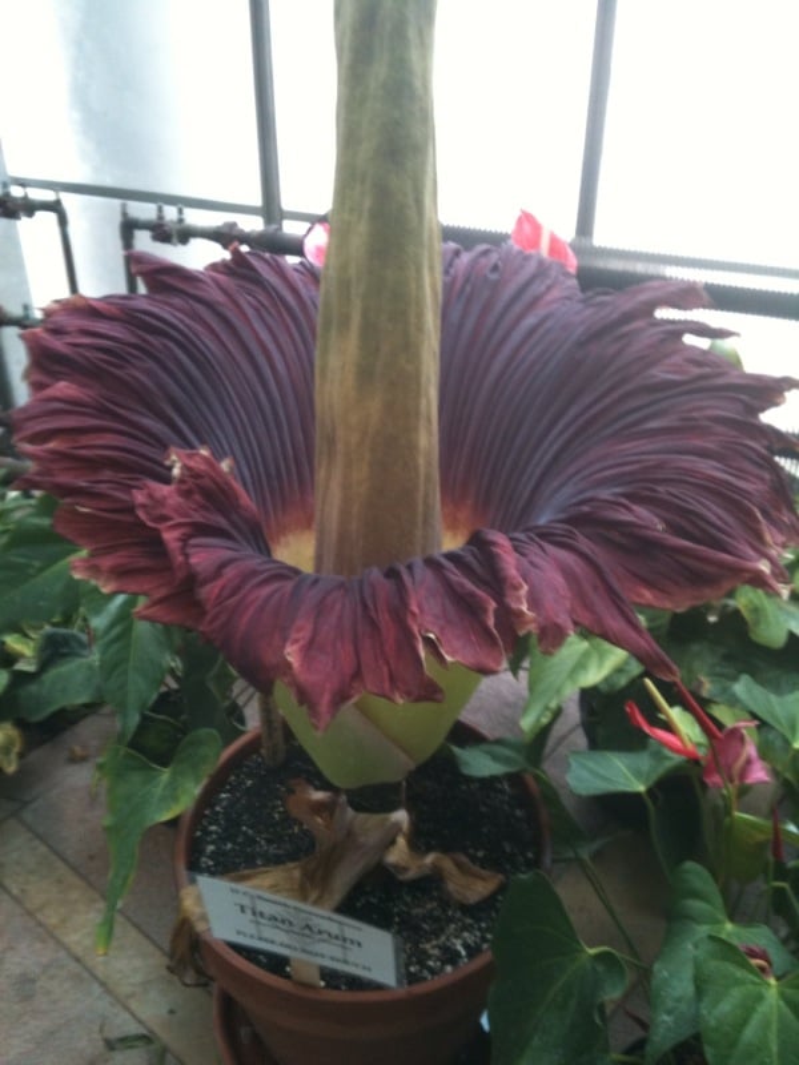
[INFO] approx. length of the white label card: 0.7 feet
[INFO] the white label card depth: 4.4 feet
